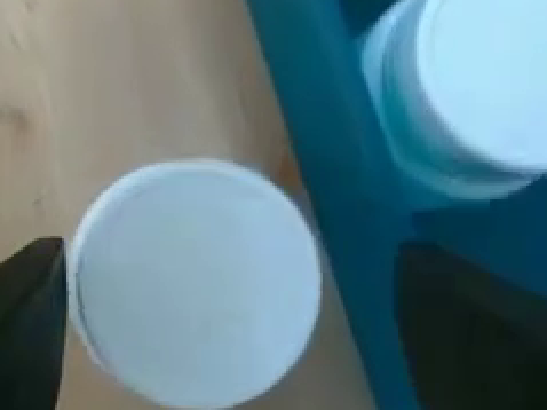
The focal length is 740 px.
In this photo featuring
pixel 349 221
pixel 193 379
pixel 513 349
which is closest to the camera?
pixel 513 349

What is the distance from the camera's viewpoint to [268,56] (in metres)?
0.175

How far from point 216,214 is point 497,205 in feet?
0.346

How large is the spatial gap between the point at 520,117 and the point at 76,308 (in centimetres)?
7.1

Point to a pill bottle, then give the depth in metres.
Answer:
(195, 285), 0.104 metres

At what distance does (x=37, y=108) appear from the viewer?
0.169 meters

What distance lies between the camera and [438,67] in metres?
0.114

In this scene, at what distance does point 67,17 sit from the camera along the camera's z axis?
172 mm

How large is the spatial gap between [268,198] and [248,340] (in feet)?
0.066

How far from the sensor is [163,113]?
0.176 meters

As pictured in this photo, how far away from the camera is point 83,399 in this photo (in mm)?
168

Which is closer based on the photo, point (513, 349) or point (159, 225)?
point (513, 349)

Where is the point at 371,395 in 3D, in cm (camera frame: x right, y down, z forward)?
(2.2, 4.4, 18.3)

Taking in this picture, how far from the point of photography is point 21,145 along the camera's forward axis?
0.168 meters

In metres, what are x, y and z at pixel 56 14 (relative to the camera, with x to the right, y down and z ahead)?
(-0.053, -0.046, 0.171)

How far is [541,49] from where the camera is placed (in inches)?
4.60

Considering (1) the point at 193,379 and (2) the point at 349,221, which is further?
(2) the point at 349,221

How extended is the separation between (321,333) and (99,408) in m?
0.054
